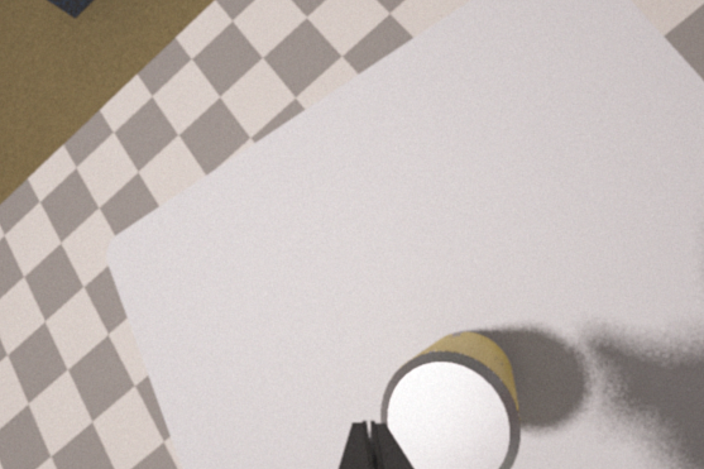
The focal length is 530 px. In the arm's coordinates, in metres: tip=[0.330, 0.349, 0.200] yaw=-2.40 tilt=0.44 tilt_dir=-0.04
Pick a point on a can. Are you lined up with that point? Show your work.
Can: at (455, 412)
Where the gripper would land: (430, 378)
Error right in the picture ≈ 0.010 m
Error up in the picture ≈ -0.012 m
Picture right, in the arm's axes = (cos(yaw), sin(yaw)) = (cos(-2.40), sin(-2.40)) = (-0.737, -0.675)
Picture up, in the arm's axes = (-sin(yaw), cos(yaw)) = (0.675, -0.737)
Move = error right · picture right + error up · picture up = 0.010 · (-0.737, -0.675) + (-0.012) · (0.675, -0.737) = (-0.015, 0.002) m
New position = tip + move = (0.330, 0.349) + (-0.015, 0.002) = (0.315, 0.351) m
Distance to move = √((-0.015)² + 0.002²) = 0.015 m
Lined up (within 0.02 m)? 0.015 < 0.02, so yes
